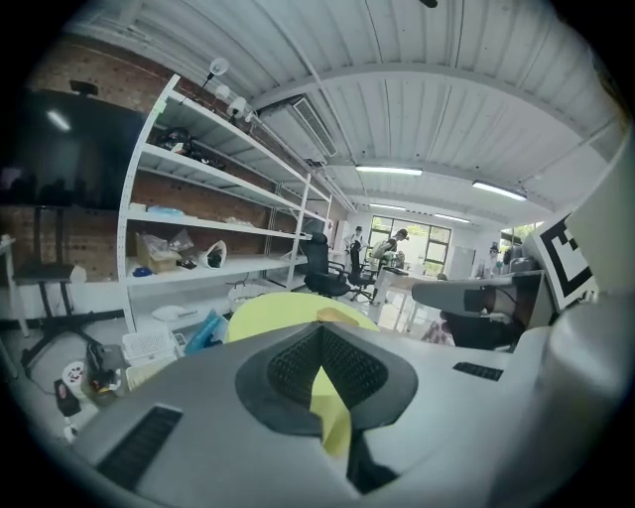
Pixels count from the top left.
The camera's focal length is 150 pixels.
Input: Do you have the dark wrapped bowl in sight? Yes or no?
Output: No
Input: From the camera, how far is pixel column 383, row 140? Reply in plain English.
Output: Looking through the camera, pixel column 383, row 140 is about 2.12 m away.
